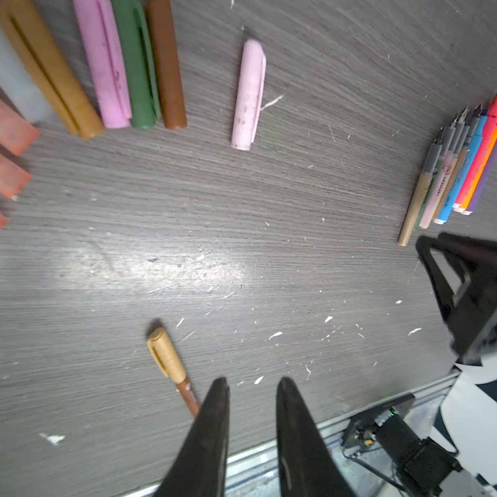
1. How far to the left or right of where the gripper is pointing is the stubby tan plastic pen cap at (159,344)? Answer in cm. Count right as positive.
-6.9
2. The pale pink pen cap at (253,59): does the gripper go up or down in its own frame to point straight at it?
up
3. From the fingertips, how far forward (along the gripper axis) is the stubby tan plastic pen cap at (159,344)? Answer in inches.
3.8
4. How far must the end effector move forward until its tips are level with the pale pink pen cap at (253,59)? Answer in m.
0.134
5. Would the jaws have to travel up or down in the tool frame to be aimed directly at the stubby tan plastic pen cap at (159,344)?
down
